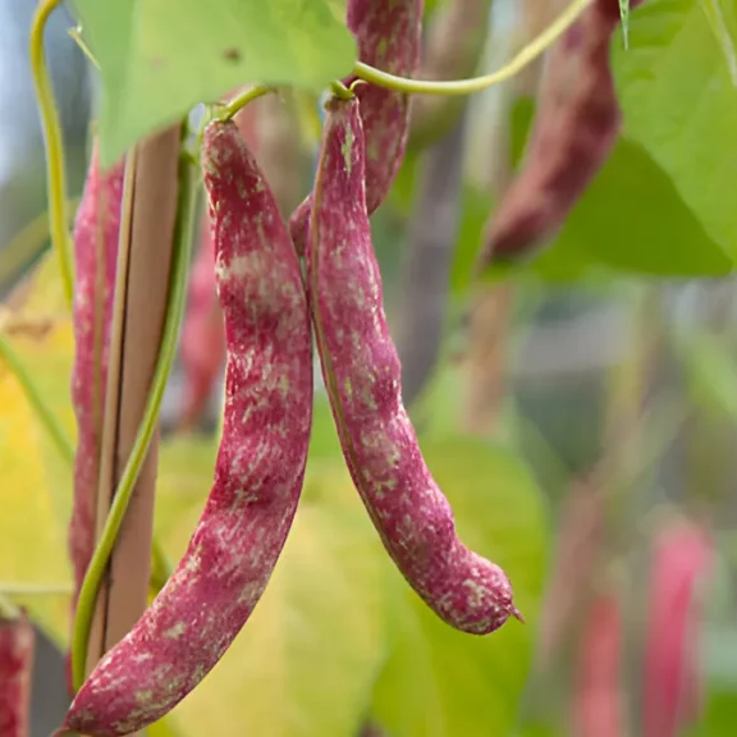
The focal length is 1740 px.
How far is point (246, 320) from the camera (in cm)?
35.4
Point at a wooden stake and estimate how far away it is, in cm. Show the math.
Location: (134, 378)
Endpoints: (91, 669), (158, 134)
Apparent span = sqrt((158 - 91)^2 + (669 - 134)^2) = 539 px
Actual span ≈ 12.1 cm
Distance from the camera = focal length * actual span / apparent span = 1740 * 12.1 / 539 = 39.1 cm
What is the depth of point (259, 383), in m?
0.355
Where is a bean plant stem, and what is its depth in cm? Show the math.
Location: (142, 433)
Endpoints: (74, 685), (190, 169)
Apparent span = sqrt((190 - 74)^2 + (685 - 169)^2) = 529 px
Actual span ≈ 11.8 cm
Distance from the camera = focal length * actual span / apparent span = 1740 * 11.8 / 529 = 38.8 cm
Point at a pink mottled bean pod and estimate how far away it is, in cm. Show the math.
Location: (241, 458)
Endpoints: (163, 715), (241, 138)
Apparent span = sqrt((241 - 163)^2 + (715 - 138)^2) = 582 px
Actual span ≈ 11.9 cm
Distance from the camera = focal length * actual span / apparent span = 1740 * 11.9 / 582 = 35.6 cm
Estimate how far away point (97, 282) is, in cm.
40.4
